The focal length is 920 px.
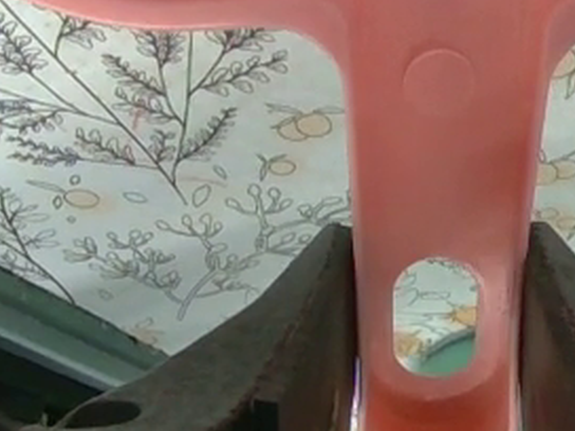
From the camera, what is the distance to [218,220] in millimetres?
266

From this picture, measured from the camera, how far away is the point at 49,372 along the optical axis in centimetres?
35.2

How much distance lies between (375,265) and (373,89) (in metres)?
0.03

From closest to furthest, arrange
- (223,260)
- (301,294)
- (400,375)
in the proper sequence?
1. (301,294)
2. (400,375)
3. (223,260)

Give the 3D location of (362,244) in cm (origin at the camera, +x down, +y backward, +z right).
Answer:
(0.4, -12.9, 1.1)

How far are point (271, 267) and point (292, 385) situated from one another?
0.20 metres

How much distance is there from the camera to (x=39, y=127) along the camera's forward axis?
22.7 cm

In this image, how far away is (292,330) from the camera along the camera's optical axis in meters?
0.10

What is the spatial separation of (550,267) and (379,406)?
1.55 inches

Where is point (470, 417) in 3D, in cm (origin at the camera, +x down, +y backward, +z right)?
(3.1, -13.9, 2.8)

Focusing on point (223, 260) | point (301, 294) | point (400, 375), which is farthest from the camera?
point (223, 260)

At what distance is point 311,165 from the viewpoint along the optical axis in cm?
24.0

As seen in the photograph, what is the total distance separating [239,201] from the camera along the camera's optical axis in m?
0.26

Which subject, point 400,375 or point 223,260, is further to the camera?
point 223,260

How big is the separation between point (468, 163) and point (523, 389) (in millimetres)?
34

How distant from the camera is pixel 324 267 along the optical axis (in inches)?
4.72

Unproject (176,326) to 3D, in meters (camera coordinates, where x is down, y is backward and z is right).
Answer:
(0.037, -0.327, -0.036)

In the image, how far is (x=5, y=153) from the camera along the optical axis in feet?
0.78

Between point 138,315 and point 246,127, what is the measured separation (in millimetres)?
115

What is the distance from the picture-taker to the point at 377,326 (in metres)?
0.14

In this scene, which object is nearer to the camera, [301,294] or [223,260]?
[301,294]

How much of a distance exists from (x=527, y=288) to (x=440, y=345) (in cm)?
23.2
